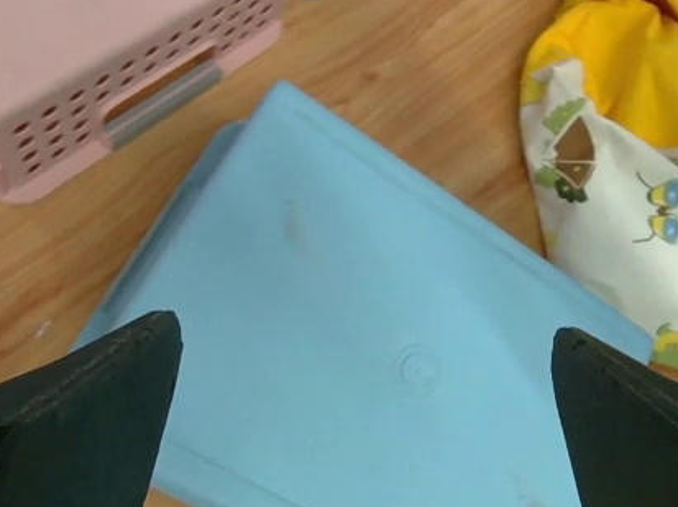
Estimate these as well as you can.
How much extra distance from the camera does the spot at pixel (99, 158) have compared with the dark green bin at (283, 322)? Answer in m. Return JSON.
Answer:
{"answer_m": null}
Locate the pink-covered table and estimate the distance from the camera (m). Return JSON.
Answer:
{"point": null, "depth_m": null}
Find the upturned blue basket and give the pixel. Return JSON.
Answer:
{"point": [373, 350]}
